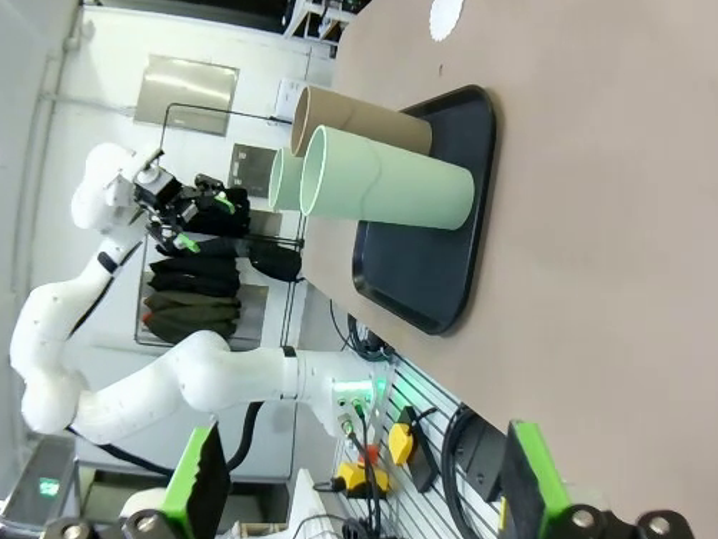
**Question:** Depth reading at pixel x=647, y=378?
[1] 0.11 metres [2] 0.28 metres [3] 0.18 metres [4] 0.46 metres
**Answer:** [2] 0.28 metres

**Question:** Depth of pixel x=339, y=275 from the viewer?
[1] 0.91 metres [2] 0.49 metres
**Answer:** [1] 0.91 metres

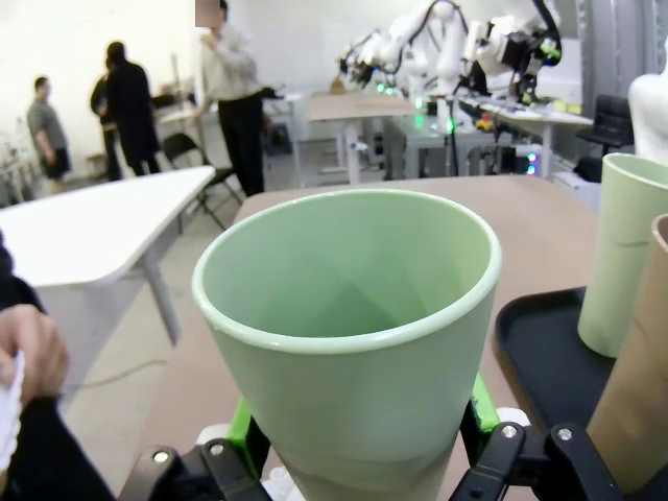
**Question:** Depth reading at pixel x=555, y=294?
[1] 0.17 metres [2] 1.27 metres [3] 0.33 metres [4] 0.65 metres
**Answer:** [3] 0.33 metres

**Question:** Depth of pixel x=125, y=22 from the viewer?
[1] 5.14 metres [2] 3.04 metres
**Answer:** [2] 3.04 metres

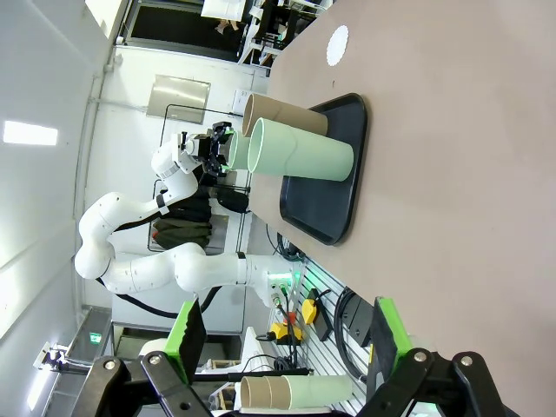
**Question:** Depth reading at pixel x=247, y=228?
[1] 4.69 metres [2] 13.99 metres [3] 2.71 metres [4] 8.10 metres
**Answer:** [1] 4.69 metres

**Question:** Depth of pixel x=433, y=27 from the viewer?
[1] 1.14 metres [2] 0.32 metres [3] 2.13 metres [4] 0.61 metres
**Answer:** [2] 0.32 metres

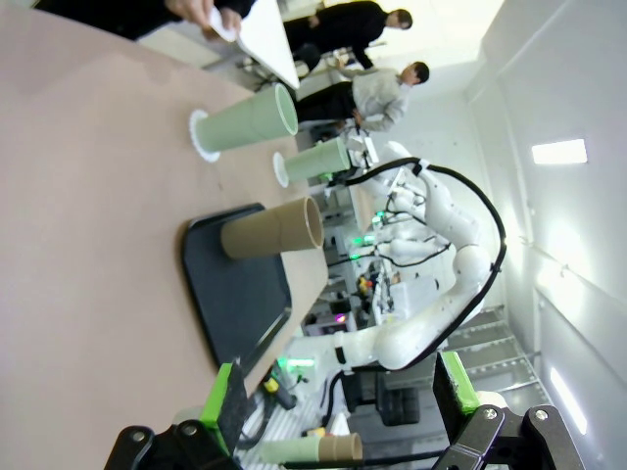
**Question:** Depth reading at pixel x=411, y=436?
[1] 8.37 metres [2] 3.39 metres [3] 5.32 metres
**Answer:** [2] 3.39 metres

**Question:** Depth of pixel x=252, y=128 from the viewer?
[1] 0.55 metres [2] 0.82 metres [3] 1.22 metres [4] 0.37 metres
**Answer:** [1] 0.55 metres

